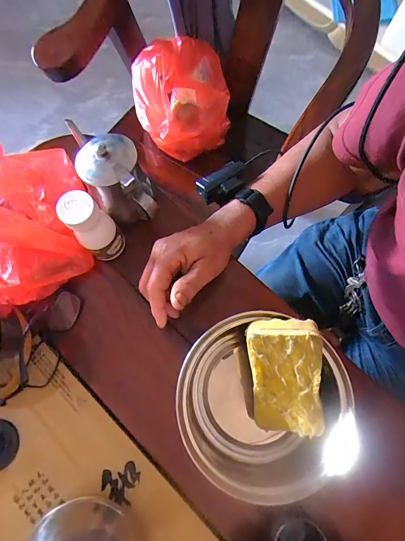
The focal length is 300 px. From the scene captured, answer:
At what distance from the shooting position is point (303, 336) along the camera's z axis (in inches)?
10.83

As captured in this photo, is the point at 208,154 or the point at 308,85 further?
the point at 308,85

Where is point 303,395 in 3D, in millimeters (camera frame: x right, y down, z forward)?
(97, 119, 288)

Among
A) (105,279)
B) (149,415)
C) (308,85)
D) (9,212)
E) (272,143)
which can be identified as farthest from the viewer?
(308,85)

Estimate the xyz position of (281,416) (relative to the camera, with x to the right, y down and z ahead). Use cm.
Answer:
(8.0, 14.6, 30.5)

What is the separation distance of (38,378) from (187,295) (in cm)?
22.7

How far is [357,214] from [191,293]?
45.1cm

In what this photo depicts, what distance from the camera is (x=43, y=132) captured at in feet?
3.901

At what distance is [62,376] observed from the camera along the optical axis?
0.380 meters

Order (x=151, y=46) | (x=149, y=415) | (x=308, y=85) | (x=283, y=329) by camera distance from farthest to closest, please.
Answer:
(x=308, y=85), (x=151, y=46), (x=149, y=415), (x=283, y=329)

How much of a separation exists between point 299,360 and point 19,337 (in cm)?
33.2

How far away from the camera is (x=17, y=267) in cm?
36.7

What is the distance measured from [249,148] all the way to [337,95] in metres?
0.267

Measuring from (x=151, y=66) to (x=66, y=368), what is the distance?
1.940 ft

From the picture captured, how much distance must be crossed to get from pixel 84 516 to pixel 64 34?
0.696 m

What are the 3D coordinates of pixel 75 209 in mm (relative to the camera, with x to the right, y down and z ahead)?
(-137, -65, 325)

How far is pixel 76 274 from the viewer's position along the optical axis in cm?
40.3

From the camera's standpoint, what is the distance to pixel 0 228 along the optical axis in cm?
33.6

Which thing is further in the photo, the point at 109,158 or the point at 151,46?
the point at 151,46

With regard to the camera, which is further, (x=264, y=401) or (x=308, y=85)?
(x=308, y=85)

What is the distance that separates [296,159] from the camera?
16.14 inches

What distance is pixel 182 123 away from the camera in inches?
25.39

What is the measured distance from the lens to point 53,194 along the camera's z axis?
15.55 inches
